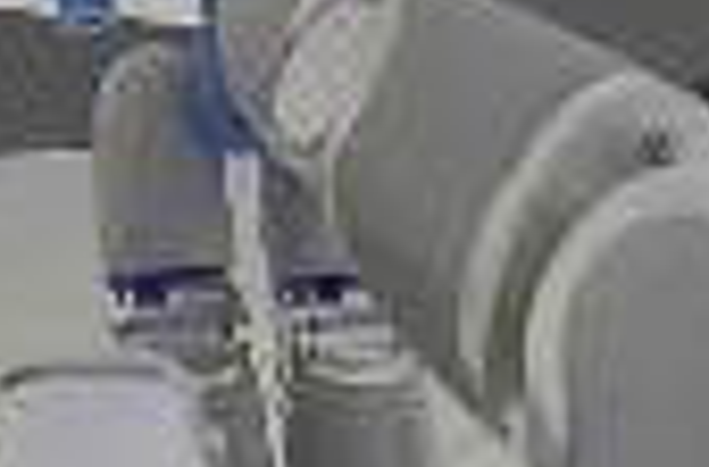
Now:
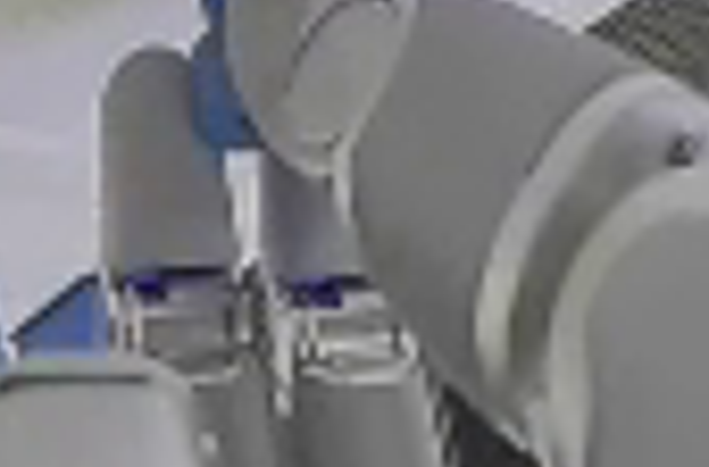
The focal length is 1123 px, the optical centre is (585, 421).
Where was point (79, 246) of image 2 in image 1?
out of view
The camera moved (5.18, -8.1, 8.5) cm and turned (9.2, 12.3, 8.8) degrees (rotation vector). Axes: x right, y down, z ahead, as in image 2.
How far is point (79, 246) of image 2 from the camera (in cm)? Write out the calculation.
Match in image 1: out of view, so can't triangulate
Depth by eye ≈ 18.8 cm
